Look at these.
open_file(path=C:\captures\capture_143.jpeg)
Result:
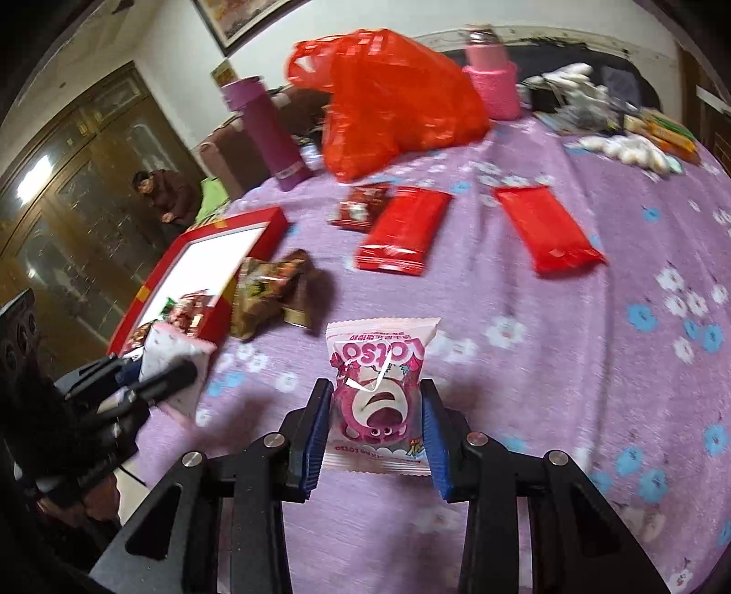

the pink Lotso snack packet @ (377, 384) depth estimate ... 107 mm.
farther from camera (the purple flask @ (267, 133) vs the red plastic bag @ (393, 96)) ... The purple flask.
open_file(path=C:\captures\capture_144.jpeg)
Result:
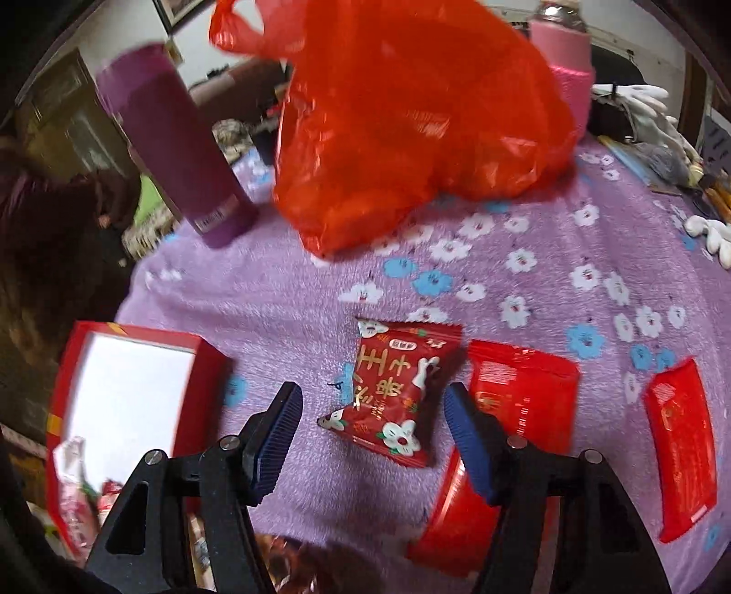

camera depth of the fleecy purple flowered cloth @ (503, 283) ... 151 mm.
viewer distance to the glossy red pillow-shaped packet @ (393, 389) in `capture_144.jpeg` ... 114 mm.
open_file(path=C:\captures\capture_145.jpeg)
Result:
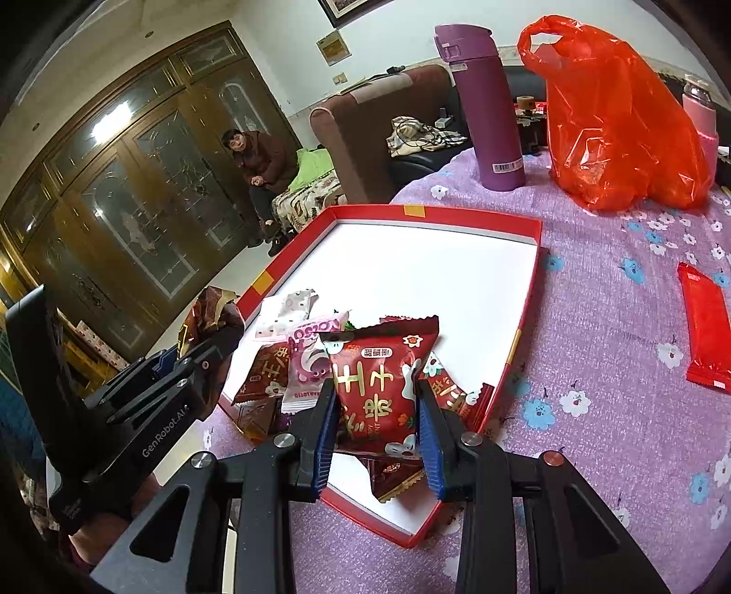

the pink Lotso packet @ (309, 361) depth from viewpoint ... 173 mm.
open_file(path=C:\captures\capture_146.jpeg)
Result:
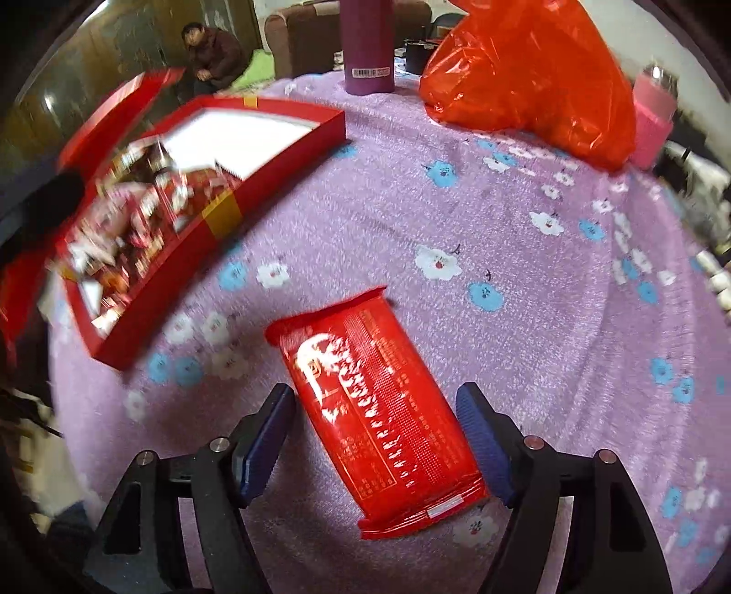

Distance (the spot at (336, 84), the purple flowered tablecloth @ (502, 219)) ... 302 mm.
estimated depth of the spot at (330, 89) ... 273 mm.
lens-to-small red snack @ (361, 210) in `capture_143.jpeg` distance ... 263 mm.
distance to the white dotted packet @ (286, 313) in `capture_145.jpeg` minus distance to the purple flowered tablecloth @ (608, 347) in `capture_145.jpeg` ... 119 mm.
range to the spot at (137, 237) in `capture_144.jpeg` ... 1301 mm.
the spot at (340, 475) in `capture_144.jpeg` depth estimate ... 120 mm.
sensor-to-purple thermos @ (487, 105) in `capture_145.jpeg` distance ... 231 mm.
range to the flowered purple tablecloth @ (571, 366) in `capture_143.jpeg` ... 132 mm.
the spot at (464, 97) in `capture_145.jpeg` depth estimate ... 239 mm.
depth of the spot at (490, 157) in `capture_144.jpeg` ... 160 mm.
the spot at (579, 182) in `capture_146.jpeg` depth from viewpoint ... 189 mm.
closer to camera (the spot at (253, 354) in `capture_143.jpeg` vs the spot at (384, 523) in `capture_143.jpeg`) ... The spot at (384, 523) in `capture_143.jpeg`.
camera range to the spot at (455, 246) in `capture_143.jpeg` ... 218 mm.
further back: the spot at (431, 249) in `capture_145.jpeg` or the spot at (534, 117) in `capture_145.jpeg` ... The spot at (534, 117) in `capture_145.jpeg`.
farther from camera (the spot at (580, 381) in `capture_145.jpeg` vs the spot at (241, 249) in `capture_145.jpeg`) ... The spot at (241, 249) in `capture_145.jpeg`.
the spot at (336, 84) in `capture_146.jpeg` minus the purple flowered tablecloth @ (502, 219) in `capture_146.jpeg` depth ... 114 mm.
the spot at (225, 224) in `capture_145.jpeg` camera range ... 2547 mm.
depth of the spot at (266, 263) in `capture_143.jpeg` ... 253 mm.
